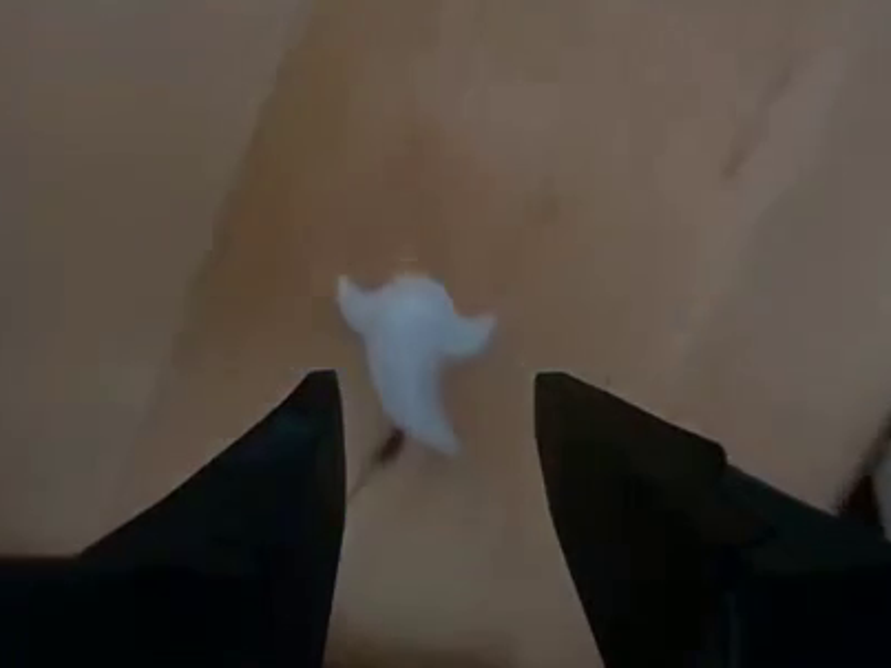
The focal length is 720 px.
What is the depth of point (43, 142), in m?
0.109
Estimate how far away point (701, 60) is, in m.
0.126
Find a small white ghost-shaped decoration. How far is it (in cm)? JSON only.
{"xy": [412, 350], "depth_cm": 13.0}
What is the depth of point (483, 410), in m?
0.137
